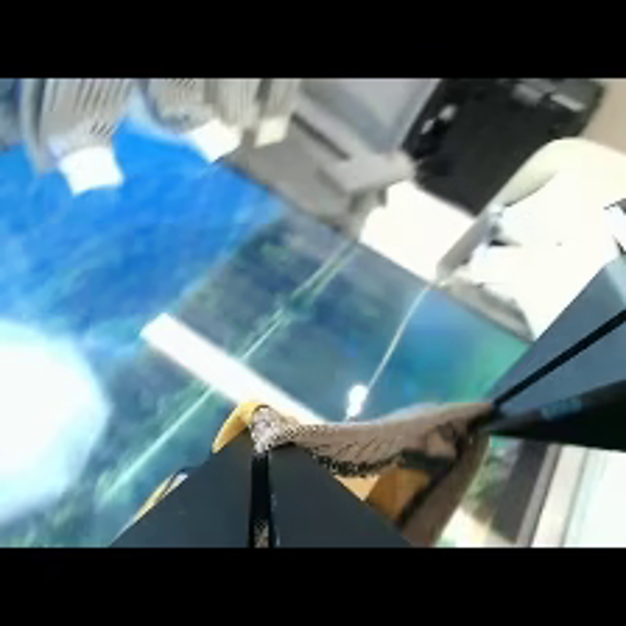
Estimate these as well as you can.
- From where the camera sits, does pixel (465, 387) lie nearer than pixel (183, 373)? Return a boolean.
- false
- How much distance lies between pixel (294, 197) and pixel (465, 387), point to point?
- It comes to 0.434 m.
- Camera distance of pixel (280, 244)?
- The depth is 1.016 m.
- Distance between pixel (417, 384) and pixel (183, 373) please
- About 0.314 m, straight-line.
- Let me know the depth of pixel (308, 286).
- I'd say 0.964 m.
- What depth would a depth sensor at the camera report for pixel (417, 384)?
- Pixel (417, 384) sits about 0.890 m away.
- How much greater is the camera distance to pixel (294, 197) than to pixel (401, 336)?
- Something like 0.183 m.
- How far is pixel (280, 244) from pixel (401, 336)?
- 0.231 m or so.
